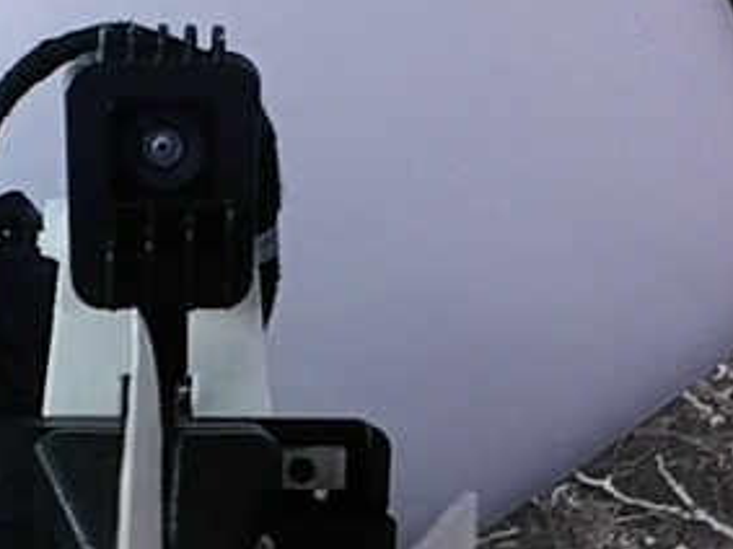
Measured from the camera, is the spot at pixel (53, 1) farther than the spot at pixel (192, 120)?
yes
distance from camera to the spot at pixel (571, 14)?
Around 70.7cm.
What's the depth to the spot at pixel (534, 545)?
Around 63.7cm.
